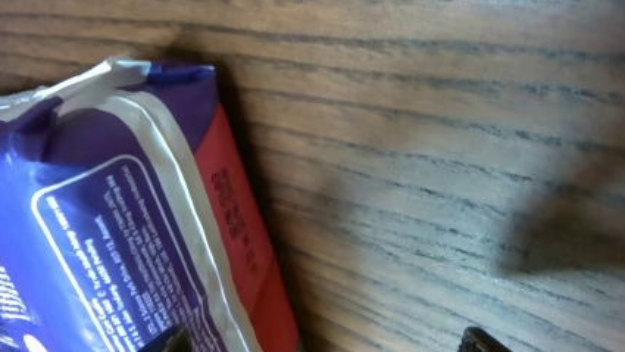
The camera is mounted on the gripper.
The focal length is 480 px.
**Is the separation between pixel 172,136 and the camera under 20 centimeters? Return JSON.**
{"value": true}

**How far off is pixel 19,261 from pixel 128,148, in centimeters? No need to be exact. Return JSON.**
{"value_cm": 4}

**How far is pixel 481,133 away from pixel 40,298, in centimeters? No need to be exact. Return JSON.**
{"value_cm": 10}

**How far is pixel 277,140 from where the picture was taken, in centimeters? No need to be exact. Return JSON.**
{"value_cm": 12}

